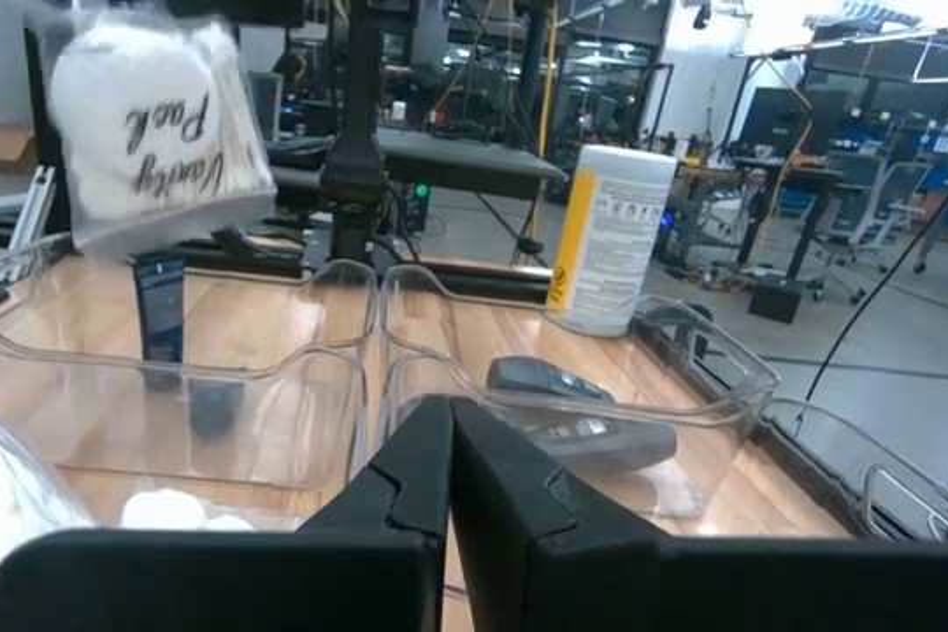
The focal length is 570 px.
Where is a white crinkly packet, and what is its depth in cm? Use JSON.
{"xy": [160, 130], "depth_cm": 24.5}
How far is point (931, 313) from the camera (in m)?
4.761
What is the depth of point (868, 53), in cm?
439.4
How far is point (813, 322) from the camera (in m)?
4.234
